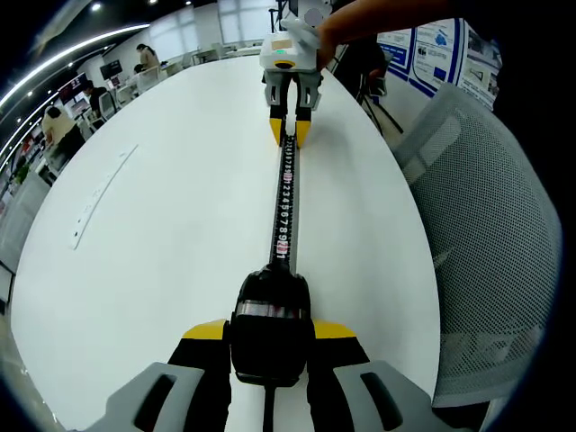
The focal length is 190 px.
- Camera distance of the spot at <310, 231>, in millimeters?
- 215 mm.
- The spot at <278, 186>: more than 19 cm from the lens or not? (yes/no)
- Yes.
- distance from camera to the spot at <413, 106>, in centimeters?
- 133.6 cm.
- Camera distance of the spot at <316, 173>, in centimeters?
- 26.5 cm.
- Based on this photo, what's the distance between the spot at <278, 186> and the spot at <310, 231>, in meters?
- 0.075 m.
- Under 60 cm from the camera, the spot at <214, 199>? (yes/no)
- Yes.
